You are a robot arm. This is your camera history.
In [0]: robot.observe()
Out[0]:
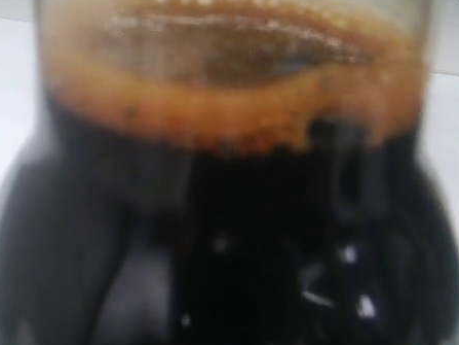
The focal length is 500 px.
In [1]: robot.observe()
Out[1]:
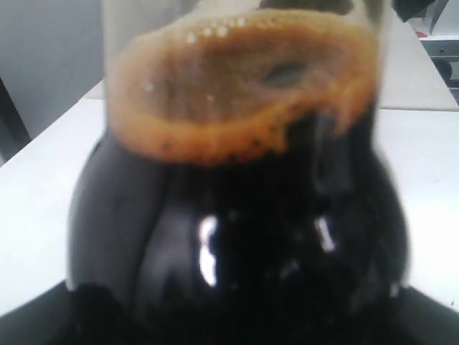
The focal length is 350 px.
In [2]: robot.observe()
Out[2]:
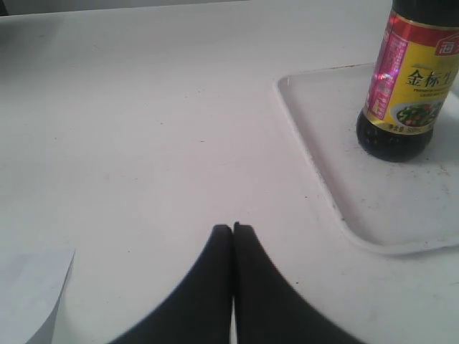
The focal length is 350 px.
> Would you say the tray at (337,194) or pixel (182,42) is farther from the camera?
pixel (182,42)
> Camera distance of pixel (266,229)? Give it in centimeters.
27.9
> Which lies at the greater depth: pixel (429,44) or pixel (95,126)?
pixel (95,126)
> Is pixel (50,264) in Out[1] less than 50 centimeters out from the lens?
Yes
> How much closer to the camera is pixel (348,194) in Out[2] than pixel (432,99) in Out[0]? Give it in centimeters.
19.2
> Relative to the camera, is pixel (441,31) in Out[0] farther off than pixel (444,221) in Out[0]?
Yes
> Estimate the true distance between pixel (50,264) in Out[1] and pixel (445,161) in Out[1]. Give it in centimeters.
49.0
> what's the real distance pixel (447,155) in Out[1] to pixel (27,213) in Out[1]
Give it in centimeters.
54.8
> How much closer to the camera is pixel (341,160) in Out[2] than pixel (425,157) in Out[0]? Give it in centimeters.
7.0
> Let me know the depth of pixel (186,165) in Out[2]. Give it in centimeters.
33.7
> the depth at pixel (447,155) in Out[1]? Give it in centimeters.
47.3
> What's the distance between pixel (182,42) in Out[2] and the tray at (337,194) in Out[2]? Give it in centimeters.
35.5
